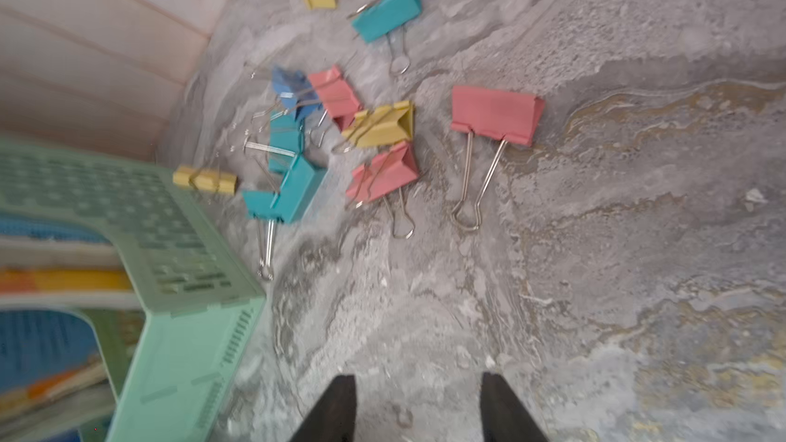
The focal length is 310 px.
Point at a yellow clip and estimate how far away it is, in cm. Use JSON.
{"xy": [380, 127], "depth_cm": 22.3}
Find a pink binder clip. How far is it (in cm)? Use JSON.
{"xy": [492, 113], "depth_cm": 18.4}
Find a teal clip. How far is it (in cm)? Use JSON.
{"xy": [396, 6], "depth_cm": 22.4}
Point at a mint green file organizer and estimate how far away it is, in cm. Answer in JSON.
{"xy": [200, 294], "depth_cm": 26.0}
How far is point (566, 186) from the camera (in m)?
0.17
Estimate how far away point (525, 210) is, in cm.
18.3
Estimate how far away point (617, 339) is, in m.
0.15
